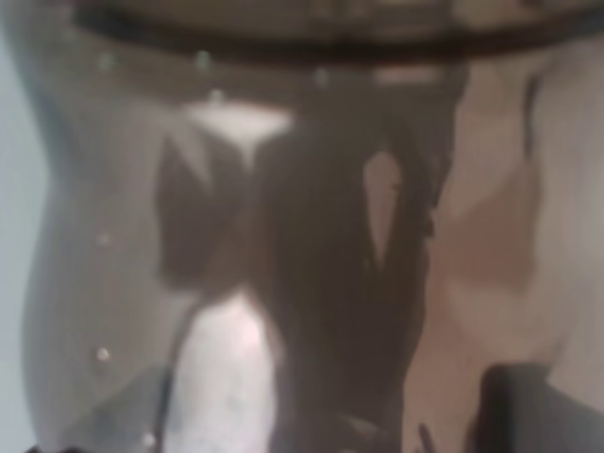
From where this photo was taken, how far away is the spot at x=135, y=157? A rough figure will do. 28 cm
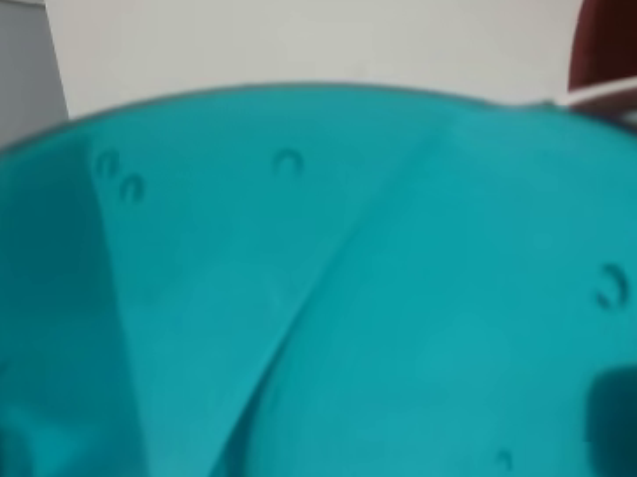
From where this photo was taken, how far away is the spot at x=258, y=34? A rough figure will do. 38 cm
